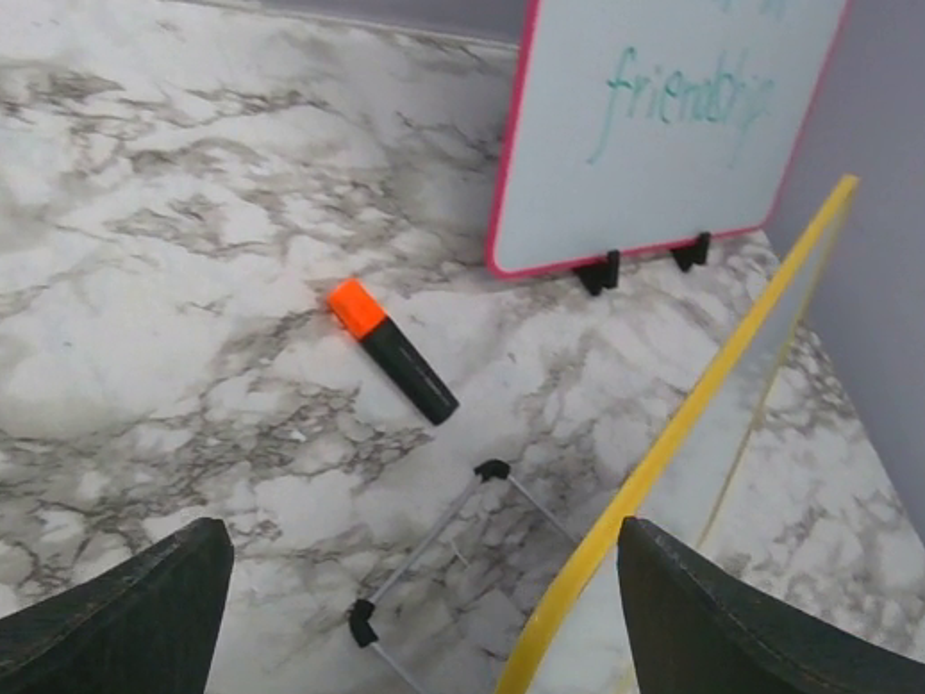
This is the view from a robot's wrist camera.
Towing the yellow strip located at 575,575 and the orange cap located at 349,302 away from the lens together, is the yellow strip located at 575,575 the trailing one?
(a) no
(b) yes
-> (b)
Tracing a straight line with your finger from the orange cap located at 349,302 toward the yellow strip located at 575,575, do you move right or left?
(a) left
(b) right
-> (b)
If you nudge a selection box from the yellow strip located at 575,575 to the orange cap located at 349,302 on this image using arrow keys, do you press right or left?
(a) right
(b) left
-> (b)
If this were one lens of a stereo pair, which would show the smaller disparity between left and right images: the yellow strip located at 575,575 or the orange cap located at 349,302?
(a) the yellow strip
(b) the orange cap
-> (b)
